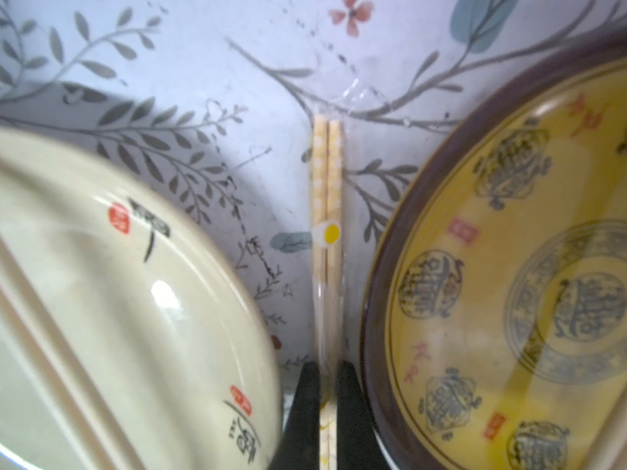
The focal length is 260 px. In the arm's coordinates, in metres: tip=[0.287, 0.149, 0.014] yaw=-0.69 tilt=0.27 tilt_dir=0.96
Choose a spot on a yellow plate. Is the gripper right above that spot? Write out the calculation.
Yellow plate: at (547, 250)
Spot straight below the gripper: (330, 380)
Offset right in the picture ≈ 0.068 m
Offset up in the picture ≈ 0.047 m
Picture right, in the arm's axes = (cos(yaw), sin(yaw)) = (cos(-0.69), sin(-0.69)) = (0.771, -0.637)
Picture up, in the arm's axes = (-sin(yaw), cos(yaw)) = (0.637, 0.771)
Move = offset right · picture right + offset up · picture up = 0.068 · (0.771, -0.637) + 0.047 · (0.637, 0.771) = (0.082, -0.007) m
Goal = tip + move = (0.287, 0.149) + (0.082, -0.007) = (0.369, 0.142) m
Length of the move = √(0.082² + (-0.007)²) = 0.082 m
Lined up (within 0.02 m)? 0.082 ≥ 0.02, so no
